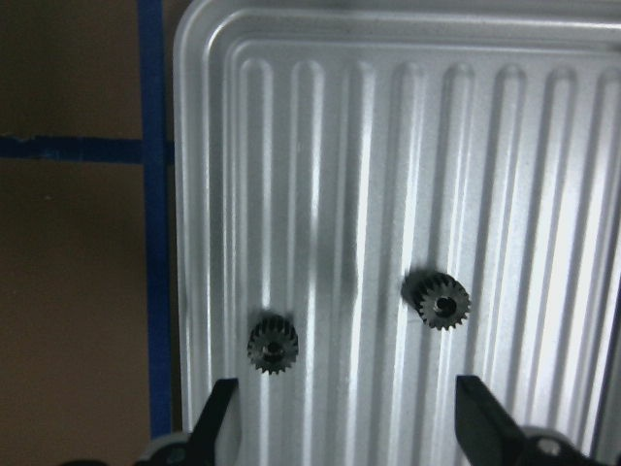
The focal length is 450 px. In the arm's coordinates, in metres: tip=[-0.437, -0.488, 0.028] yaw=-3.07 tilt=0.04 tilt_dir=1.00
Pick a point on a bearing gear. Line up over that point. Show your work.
Bearing gear: pixel (273, 344)
Spot straight below the gripper: (341, 347)
Gap right in the image ≈ -0.030 m
Gap up in the image ≈ 0.005 m
Image right, in the arm's axes = (cos(yaw), sin(yaw)) = (cos(-3.07), sin(-3.07)) = (-0.997, -0.072)
Image up, in the arm's axes = (-sin(yaw), cos(yaw)) = (0.072, -0.997)
Move = gap right × image right + gap up × image up = -0.030 × (-0.997, -0.072) + 0.005 × (0.072, -0.997) = (0.030, -0.003) m
Target = tip + move = (-0.437, -0.488) + (0.030, -0.003) = (-0.407, -0.491) m
Length of the move = √(0.030² + (-0.003)²) = 0.030 m
Lined up already (within 0.02 m)? 0.030 ≥ 0.02, so no
